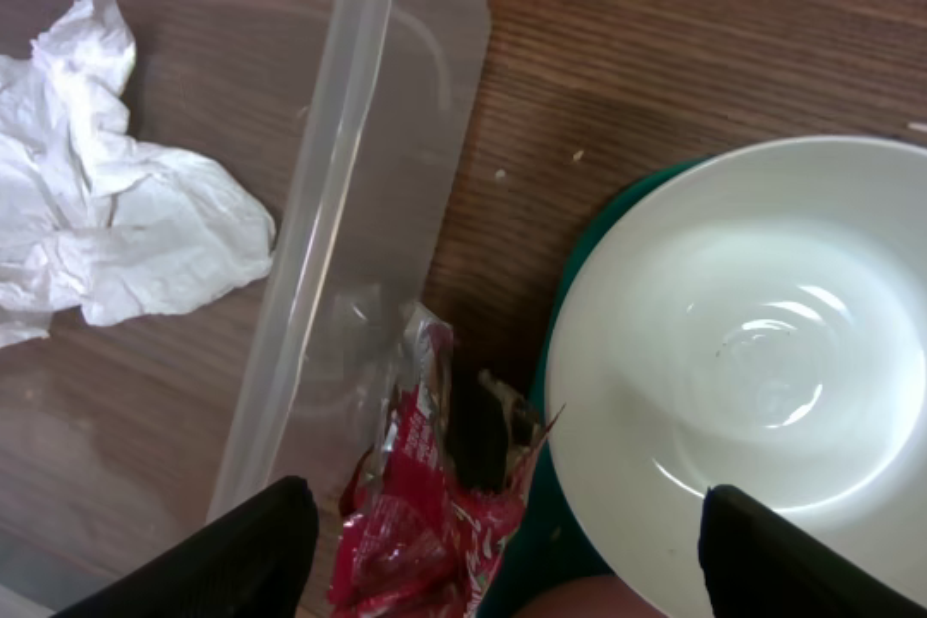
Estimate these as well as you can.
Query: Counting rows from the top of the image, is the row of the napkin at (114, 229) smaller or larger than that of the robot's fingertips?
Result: smaller
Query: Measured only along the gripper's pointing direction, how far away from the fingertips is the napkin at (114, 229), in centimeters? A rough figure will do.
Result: 12
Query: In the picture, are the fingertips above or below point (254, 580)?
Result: above
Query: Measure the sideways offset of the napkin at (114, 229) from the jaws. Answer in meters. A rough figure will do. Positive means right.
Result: -0.14
